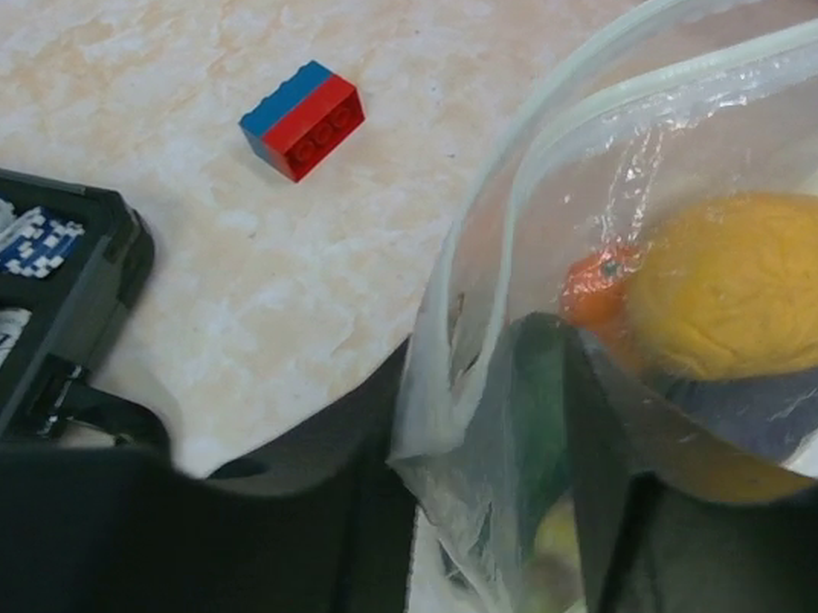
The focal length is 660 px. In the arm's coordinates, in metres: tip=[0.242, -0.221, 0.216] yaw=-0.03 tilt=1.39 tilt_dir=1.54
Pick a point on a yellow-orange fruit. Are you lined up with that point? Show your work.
Yellow-orange fruit: at (757, 281)
Where the gripper would land if it went straight down: (510, 502)
Offset right in the picture ≈ 0.075 m
Offset up in the picture ≈ 0.033 m
Picture right, in the arm's axes = (cos(yaw), sin(yaw)) = (cos(-0.03), sin(-0.03)) = (1.000, -0.030)
Picture up, in the arm's axes = (-sin(yaw), cos(yaw)) = (0.030, 1.000)
Move = offset right × picture right + offset up × picture up = 0.075 × (1.000, -0.030) + 0.033 × (0.030, 1.000) = (0.076, 0.031) m
New position = tip + move = (0.242, -0.221) + (0.076, 0.031) = (0.318, -0.190) m
Length of the move = √(0.076² + 0.031²) = 0.082 m
Lined up (within 0.02 m)? 0.082 ≥ 0.02, so no
